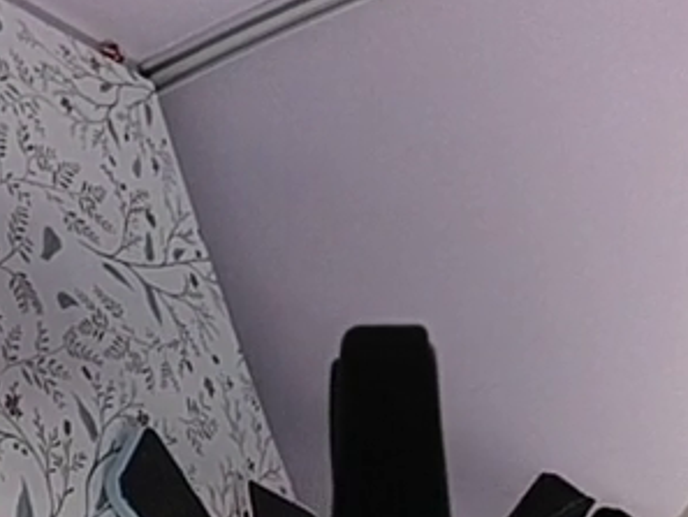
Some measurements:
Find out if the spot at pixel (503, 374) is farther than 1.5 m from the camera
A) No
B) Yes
A
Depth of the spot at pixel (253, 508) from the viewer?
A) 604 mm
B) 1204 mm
A
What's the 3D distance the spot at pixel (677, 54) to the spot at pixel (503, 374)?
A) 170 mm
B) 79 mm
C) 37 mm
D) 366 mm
D
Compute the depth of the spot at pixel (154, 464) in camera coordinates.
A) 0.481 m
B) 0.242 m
A
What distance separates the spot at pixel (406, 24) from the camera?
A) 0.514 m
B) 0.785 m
B
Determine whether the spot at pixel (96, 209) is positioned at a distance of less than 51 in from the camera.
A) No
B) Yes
B
